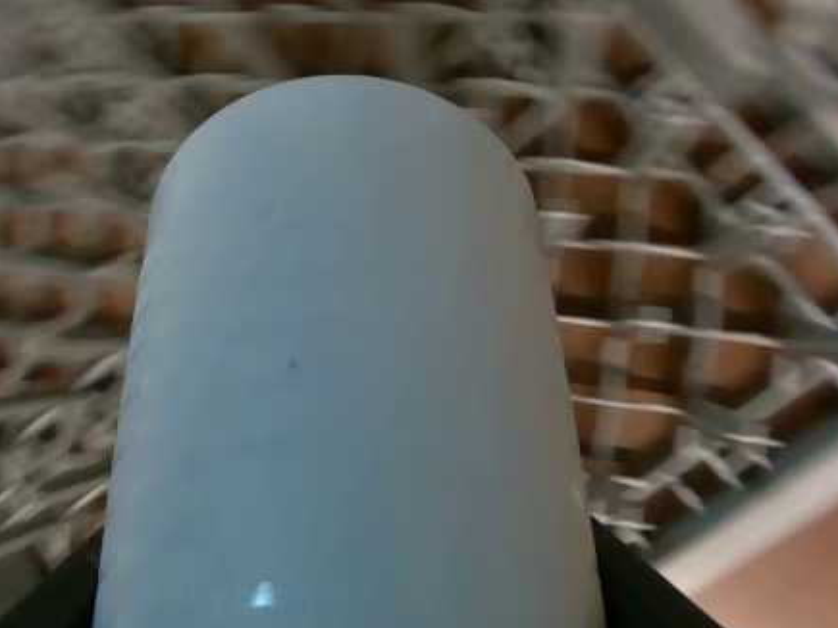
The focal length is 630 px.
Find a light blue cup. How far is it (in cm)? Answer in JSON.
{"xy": [345, 365], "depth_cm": 6.8}
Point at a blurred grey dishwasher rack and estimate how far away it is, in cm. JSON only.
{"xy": [713, 289], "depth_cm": 29.6}
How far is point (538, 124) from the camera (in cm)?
30.8
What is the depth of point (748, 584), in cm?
30.2
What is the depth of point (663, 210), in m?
0.300
